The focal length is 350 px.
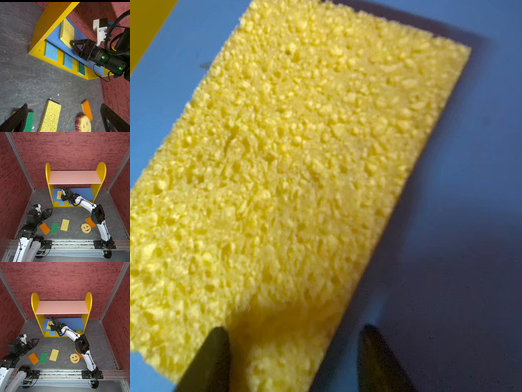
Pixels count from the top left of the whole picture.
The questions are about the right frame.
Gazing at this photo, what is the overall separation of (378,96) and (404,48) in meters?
0.018

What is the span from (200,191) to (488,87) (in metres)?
0.100

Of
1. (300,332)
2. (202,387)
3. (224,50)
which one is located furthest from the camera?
(224,50)

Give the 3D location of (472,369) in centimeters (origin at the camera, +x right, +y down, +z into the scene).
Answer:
(3.8, 4.3, 10.5)

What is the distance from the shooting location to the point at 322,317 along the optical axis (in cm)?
9.5

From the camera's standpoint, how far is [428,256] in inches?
4.38

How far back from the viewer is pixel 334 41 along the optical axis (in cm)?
11.3

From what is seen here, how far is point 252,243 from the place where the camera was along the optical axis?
0.102 metres

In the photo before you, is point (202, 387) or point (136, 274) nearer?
point (202, 387)

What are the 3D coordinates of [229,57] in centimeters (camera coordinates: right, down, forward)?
(-3.5, -4.6, 11.7)

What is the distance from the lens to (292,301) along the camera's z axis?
9.7 centimetres

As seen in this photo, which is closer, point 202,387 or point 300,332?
point 202,387

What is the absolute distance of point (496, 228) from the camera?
11.1 cm

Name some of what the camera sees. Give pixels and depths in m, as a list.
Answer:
- yellow sponge [282,171]: 0.106 m

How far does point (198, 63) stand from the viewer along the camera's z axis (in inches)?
5.42

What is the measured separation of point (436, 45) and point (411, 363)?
8.8 cm

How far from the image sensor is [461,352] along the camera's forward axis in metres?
0.106
